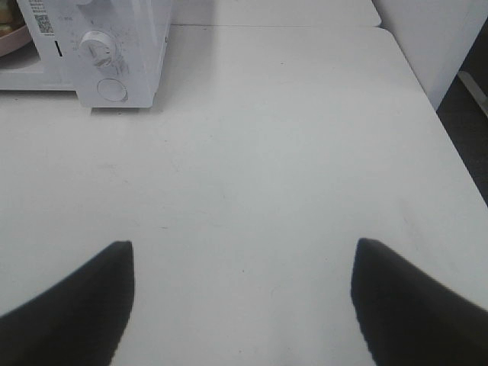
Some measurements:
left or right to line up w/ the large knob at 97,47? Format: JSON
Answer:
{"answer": "left"}
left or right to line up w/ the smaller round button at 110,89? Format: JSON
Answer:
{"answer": "left"}
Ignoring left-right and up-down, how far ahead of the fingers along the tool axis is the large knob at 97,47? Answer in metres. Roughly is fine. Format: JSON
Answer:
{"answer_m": 0.34}
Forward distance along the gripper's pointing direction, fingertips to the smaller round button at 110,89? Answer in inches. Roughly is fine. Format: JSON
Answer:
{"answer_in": 15}
